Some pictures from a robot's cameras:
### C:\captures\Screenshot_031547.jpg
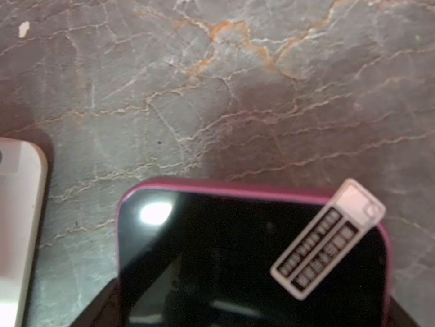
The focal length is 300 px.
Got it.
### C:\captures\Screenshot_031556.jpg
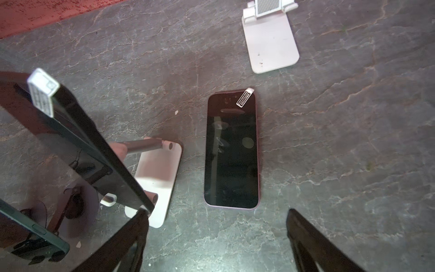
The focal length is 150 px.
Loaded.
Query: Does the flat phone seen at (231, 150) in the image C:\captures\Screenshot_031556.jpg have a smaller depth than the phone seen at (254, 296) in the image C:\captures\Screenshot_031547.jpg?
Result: No
